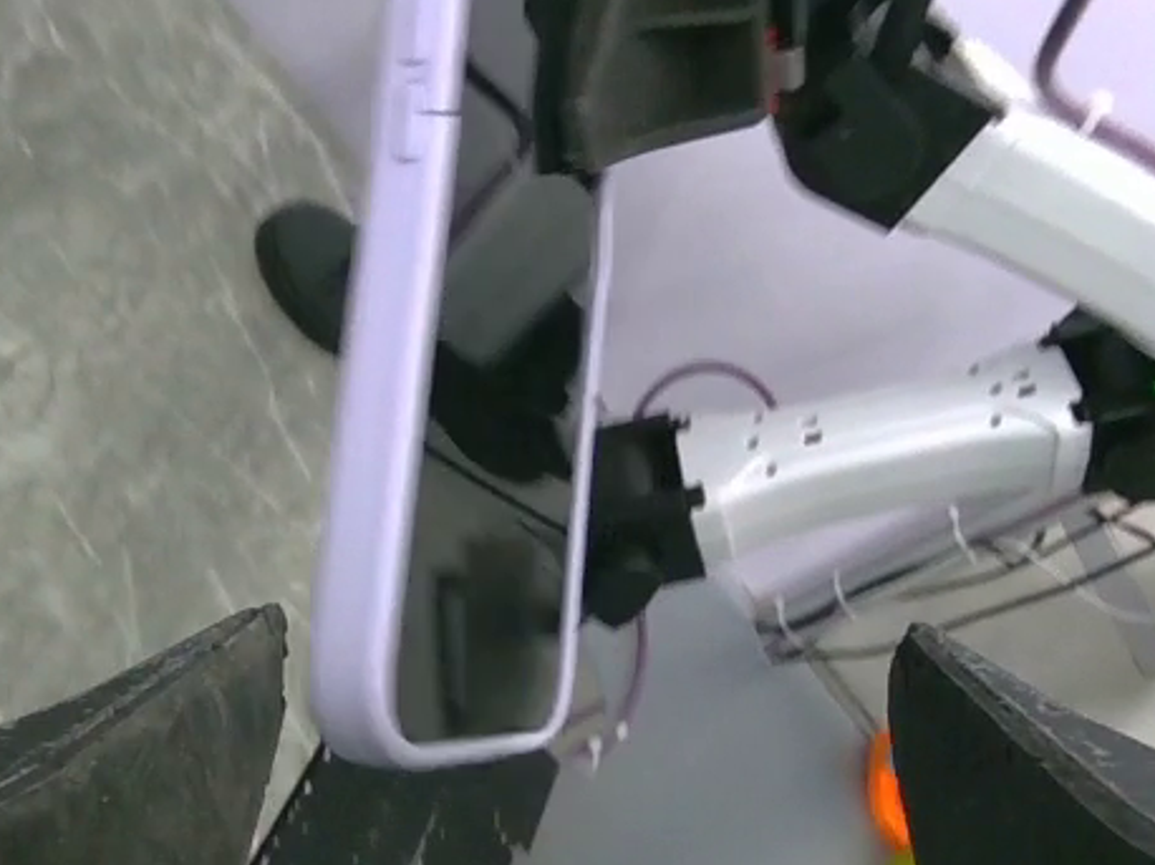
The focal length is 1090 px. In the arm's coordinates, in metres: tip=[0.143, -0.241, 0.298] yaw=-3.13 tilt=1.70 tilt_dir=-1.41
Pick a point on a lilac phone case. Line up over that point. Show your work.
Lilac phone case: at (392, 324)
Spot straight below the gripper: (468, 705)
Error right in the picture ≈ -0.044 m
Error up in the picture ≈ 0.022 m
Picture right, in the arm's axes = (cos(yaw), sin(yaw)) = (cos(-3.13), sin(-3.13)) = (-1.000, -0.012)
Picture up, in the arm's axes = (-sin(yaw), cos(yaw)) = (0.012, -1.000)
Move = error right * picture right + error up * picture up = -0.044 * (-1.000, -0.012) + 0.022 * (0.012, -1.000) = (0.044, -0.021) m
Goal = tip + move = (0.143, -0.241) + (0.044, -0.021) = (0.187, -0.262) m
Distance to move = sqrt(0.044^2 + (-0.021)^2) = 0.049 m
Lined up before the move (within 0.02 m)? 0.049 >= 0.02, so no
